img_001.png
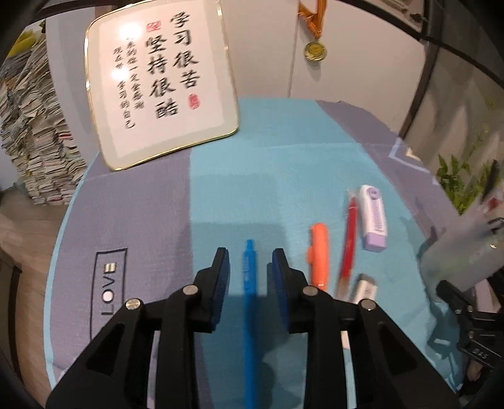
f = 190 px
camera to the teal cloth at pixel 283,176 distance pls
0.207 m

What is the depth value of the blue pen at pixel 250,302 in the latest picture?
0.126 m

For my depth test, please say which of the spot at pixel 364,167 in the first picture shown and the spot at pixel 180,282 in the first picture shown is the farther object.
The spot at pixel 364,167 in the first picture shown

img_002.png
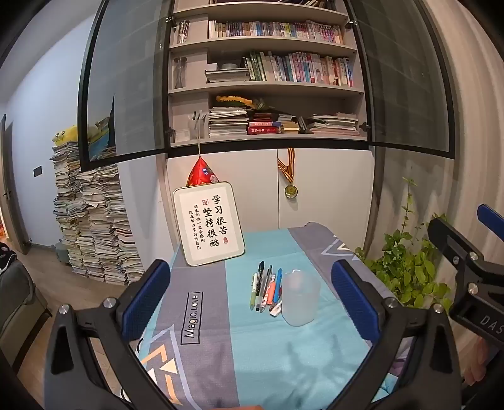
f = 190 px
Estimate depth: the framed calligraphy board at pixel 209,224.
0.580 m

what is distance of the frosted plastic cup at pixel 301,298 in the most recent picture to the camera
0.305 m

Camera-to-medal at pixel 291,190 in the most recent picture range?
0.881 m

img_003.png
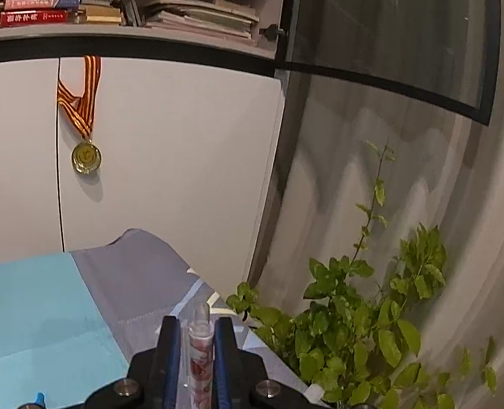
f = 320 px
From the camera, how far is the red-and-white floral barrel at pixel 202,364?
0.109 m

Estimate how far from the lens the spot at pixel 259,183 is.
0.859 m

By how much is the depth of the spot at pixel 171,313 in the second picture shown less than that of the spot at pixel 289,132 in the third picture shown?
0.486 m

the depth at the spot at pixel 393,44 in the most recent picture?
0.550 m

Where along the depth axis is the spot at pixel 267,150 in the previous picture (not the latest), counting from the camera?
0.835 m

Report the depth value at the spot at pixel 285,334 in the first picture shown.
0.111 m

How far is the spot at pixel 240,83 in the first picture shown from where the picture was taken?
0.479 m

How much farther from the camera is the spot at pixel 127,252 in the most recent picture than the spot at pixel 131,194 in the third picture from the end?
0.288 m

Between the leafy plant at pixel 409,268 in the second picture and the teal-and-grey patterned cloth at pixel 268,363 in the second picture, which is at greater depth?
The leafy plant

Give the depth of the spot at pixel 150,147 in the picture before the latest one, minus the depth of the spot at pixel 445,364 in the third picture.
0.149 m

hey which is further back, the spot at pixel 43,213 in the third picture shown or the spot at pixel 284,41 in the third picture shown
The spot at pixel 284,41 in the third picture shown

